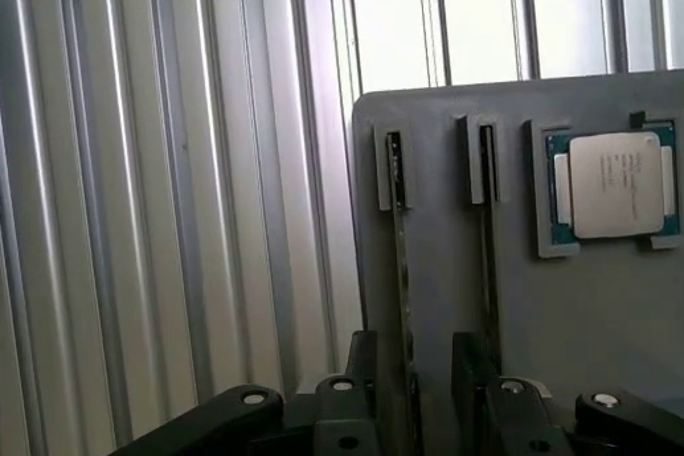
width of the processor chip near [617, 183] (cm): 3.8
the processor chip near [617, 183] z-depth (cm): 21.1
the grey parts holder near [626, 315] camera distance (cm): 22.7
